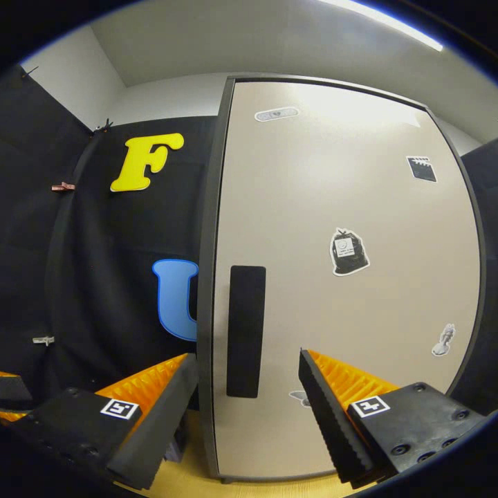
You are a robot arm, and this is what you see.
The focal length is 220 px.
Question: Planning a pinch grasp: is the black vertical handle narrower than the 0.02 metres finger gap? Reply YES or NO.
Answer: NO

